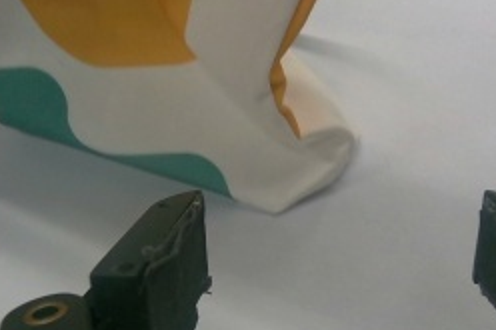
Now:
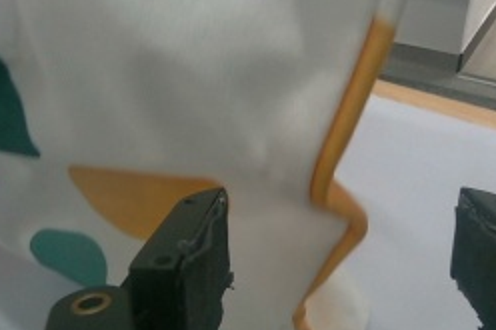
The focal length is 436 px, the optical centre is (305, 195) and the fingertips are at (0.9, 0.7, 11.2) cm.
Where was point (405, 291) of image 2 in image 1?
[397, 117]
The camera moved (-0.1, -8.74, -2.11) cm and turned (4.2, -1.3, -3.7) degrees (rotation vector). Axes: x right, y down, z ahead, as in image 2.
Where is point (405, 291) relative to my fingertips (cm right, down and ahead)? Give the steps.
Same point in image 1: (397, 117)
Lens distortion: small
Corrected for the turn = (397, 117) rotated by (-4.2, 1.3, 3.7) degrees = (410, 156)
Parallax in y = 156 − 291 = -135 px
Pixels from centre = 156 − 195 = -39 px
Depth = (focal length × move down − pixels from centre × move ahead) ÷ parallax = (436 × (-8.74) − (-39) × (-2.11)) ÷ (-135) = (-3810.64 − 82.29) ÷ (-135) = -3892.93 ÷ (-135) = 28.8 cm
Right of the camera = (x − centre x) × depth ÷ focal length = (405 − 305) × 28.8 ÷ 436 = 6.6 cm
Down from the camera = (y − centre y) × depth ÷ focal length = (291 − 195) × 28.8 ÷ 436 = 6.3 cm
Offset = (right, down, depth) − fingertips = (6.6, 6.3, 28.8) − (0.9, 0.7, 11.2) = (5.7, 5.6, 17.6) cm
Between the fingers? no
